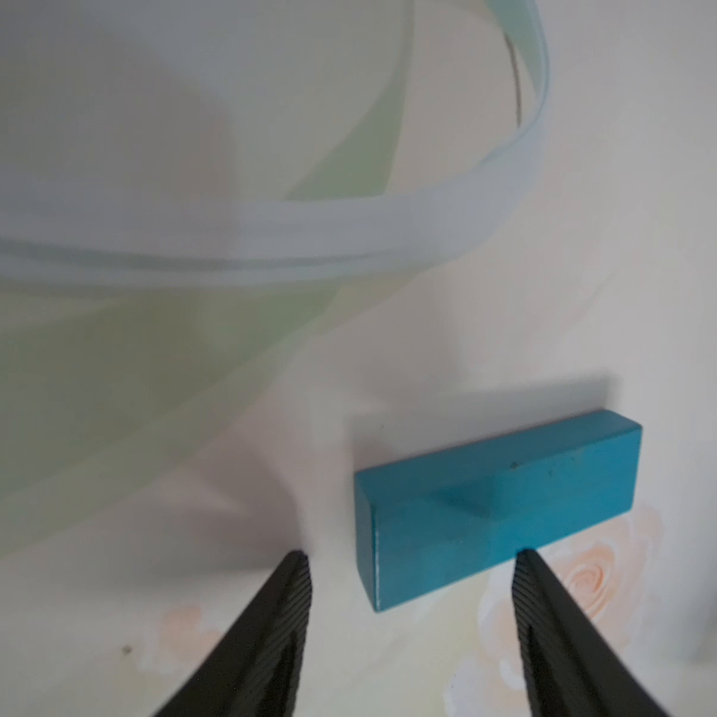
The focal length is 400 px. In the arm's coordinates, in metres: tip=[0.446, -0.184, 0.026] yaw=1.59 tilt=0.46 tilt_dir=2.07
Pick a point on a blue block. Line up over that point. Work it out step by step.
Blue block: at (450, 509)
Spot straight below the gripper: (410, 560)
Error right in the image ≈ 0.011 m
Error up in the image ≈ 0.010 m
Image right, in the arm's axes = (cos(yaw), sin(yaw)) = (cos(1.59), sin(1.59)) = (-0.019, 1.000)
Image up, in the arm's axes = (-sin(yaw), cos(yaw)) = (-1.000, -0.019)
Move = error right × image right + error up × image up = 0.011 × (-0.019, 1.000) + 0.010 × (-1.000, -0.019) = (-0.010, 0.011) m
New position = tip + move = (0.446, -0.184) + (-0.010, 0.011) = (0.436, -0.173) m
Length of the move = √((-0.010)² + 0.011²) = 0.015 m
Lined up already (within 0.02 m)? 0.015 < 0.02, so yes
